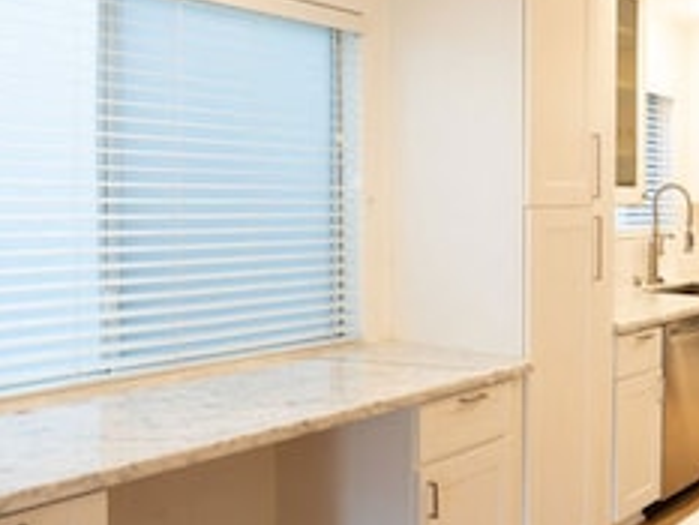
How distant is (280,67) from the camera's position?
2999mm

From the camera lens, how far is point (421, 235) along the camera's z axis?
3182 mm

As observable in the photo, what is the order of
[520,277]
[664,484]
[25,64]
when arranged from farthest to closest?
[664,484] → [520,277] → [25,64]

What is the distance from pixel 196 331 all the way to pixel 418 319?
802 millimetres

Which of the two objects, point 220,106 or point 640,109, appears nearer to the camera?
point 220,106

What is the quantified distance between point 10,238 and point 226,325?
0.72 metres

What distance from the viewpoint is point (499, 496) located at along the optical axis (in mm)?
2815

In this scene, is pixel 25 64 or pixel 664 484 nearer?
pixel 25 64

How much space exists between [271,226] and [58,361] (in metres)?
0.78

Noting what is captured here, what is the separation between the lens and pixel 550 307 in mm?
2989

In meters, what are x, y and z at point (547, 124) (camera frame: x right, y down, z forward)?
(0.69, -0.48, 2.93)

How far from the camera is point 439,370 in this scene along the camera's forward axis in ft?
9.00

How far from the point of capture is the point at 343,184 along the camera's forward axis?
10.5 feet

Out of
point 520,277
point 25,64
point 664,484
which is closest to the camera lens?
point 25,64

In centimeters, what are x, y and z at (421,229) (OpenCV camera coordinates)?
(28, -12, 318)

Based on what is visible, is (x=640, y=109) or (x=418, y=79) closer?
(x=418, y=79)

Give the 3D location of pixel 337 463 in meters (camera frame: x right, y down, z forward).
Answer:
(-0.01, 0.62, 2.82)

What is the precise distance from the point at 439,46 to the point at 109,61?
43.4 inches

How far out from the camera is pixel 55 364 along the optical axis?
2566 millimetres

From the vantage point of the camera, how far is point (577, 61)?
3.04 meters

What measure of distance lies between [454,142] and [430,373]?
0.85m

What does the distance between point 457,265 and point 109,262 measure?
3.69 ft

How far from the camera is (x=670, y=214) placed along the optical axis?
488cm
